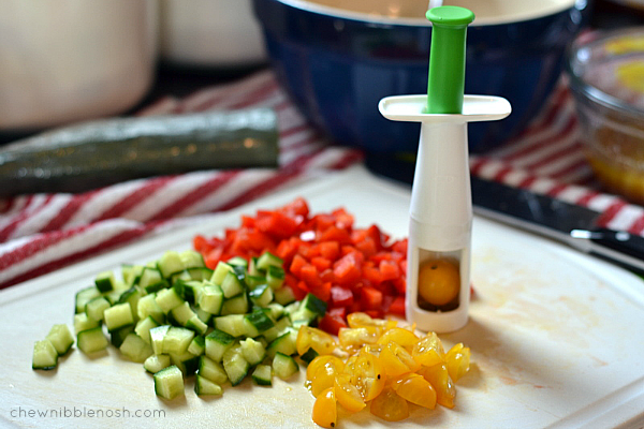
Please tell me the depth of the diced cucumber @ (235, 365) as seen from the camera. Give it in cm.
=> 62.5 cm
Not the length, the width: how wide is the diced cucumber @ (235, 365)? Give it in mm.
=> 14 mm
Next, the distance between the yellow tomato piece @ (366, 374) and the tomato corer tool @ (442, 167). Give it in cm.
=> 12.0 cm
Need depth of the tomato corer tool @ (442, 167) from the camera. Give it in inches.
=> 24.5 in
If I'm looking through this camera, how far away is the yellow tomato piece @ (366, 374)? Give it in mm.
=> 604 mm
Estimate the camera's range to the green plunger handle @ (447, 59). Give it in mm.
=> 597 mm
